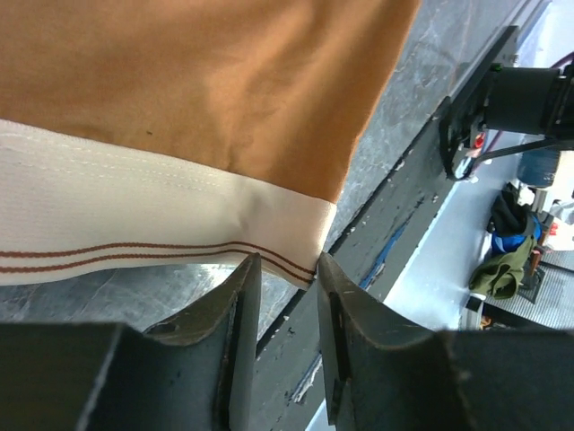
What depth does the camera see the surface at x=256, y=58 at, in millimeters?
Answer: around 138 millimeters
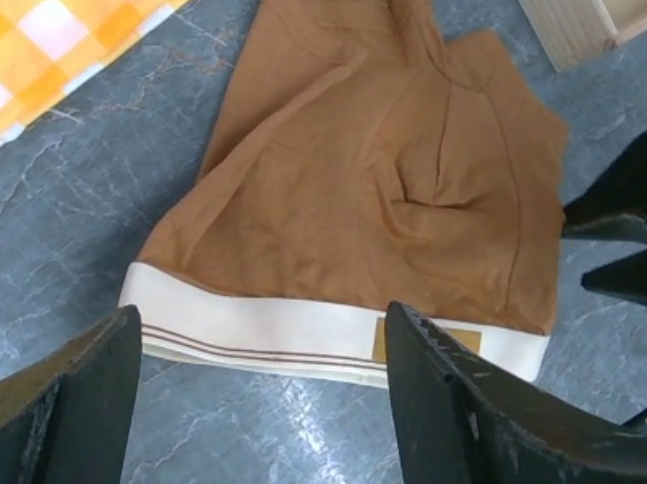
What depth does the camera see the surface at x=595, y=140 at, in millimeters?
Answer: around 438 millimeters
